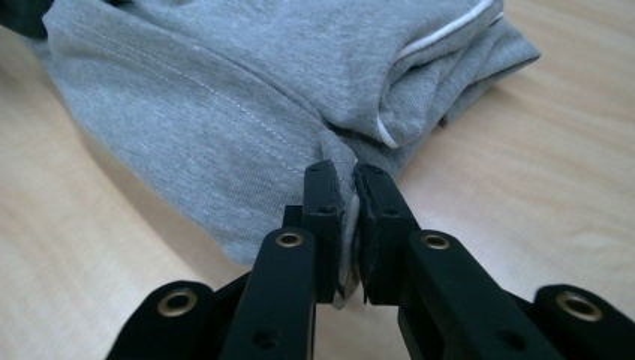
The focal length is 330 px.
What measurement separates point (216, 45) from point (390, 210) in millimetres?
86

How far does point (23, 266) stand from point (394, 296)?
5.90 inches

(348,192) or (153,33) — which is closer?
(348,192)

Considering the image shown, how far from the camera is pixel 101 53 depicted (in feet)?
0.442

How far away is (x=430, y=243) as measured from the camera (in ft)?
0.228

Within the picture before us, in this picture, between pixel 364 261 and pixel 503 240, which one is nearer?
pixel 364 261

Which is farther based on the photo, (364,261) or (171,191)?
(171,191)

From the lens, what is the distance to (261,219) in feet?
0.318

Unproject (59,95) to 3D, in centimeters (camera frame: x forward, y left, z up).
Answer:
(17.6, 14.0, 4.6)

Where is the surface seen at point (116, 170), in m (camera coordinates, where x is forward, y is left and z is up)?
(0.152, 0.095, 0.004)

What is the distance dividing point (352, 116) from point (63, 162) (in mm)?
145

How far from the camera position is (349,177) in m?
0.094

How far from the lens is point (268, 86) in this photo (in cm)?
10.3

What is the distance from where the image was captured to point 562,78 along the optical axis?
0.548 feet

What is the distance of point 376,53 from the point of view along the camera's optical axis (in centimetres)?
10.2

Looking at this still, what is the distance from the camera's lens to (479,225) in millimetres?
133

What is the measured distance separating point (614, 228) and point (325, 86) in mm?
129
